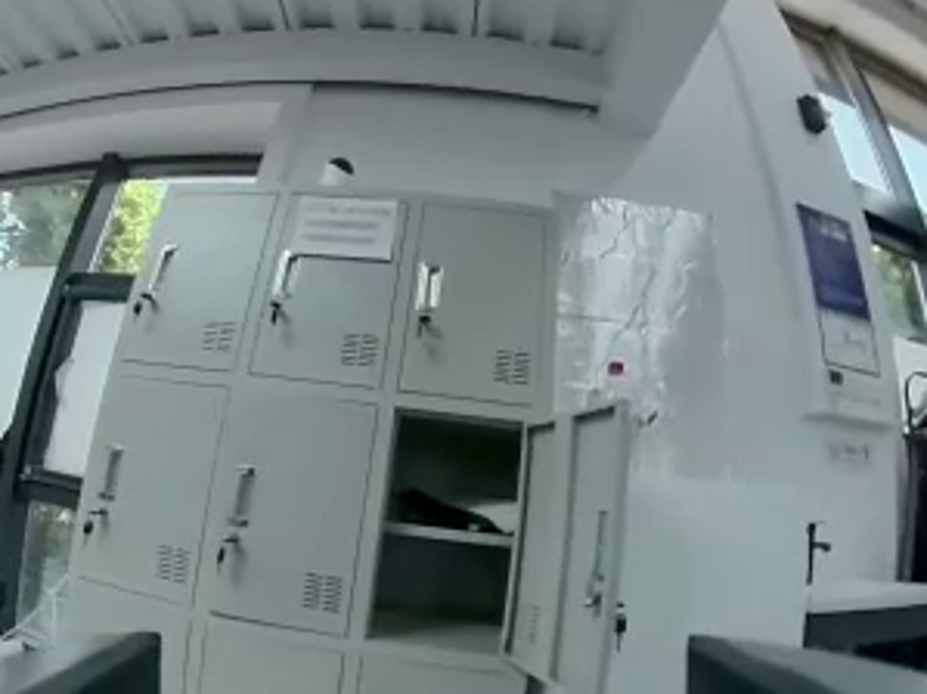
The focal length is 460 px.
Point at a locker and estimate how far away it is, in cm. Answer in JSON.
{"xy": [472, 342], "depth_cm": 87.5}
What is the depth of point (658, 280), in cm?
96.9
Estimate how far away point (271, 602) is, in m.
0.773
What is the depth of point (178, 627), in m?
0.763
